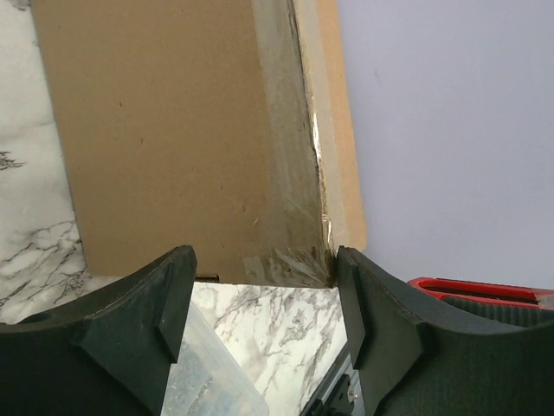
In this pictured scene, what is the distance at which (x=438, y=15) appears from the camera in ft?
1.854

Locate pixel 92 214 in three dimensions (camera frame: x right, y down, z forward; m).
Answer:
(-0.125, 0.002, 0.225)

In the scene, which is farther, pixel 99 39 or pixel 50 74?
pixel 50 74

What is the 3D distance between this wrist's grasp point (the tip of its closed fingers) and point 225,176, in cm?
4.2

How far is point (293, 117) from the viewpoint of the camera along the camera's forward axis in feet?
0.455

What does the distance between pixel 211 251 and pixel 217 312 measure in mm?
196

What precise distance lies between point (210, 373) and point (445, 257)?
0.511m

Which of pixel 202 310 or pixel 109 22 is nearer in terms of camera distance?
pixel 109 22

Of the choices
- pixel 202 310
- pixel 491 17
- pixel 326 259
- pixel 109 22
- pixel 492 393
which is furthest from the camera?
pixel 491 17

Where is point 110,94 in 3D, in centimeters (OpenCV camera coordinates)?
(-9.9, -6.9, 19.7)

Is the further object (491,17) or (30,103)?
(491,17)

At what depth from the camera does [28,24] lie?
0.721 feet

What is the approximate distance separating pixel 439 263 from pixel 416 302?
0.647 meters

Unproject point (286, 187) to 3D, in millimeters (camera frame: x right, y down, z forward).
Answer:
(3, -10, 143)

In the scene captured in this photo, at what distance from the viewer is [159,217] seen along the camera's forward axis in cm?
19.0

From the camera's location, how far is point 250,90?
0.483ft

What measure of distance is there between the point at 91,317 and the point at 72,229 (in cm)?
19.2

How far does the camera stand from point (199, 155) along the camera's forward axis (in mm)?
168

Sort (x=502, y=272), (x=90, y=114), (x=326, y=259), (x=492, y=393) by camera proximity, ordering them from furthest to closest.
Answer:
1. (x=502, y=272)
2. (x=90, y=114)
3. (x=326, y=259)
4. (x=492, y=393)

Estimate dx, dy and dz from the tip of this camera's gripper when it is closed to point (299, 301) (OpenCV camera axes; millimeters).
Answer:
(35, 108, 336)

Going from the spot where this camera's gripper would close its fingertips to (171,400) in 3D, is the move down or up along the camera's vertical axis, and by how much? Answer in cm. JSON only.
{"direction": "down", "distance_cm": 13.9}

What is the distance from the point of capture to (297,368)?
468mm

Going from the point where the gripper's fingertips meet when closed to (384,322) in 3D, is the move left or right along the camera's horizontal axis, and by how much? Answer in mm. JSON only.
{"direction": "right", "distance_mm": 33}

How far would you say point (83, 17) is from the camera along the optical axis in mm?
198

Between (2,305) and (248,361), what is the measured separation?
253 millimetres

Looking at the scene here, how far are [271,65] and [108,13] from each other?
0.116m

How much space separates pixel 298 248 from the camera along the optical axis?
0.143 m
